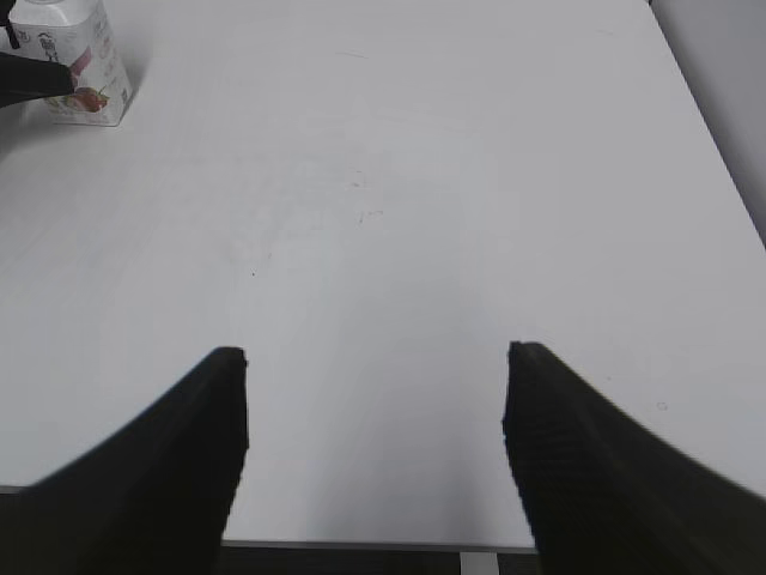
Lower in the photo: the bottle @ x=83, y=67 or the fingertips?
The fingertips.

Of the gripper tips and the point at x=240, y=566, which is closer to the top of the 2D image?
The gripper tips.

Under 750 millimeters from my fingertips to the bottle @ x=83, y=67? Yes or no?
Yes.

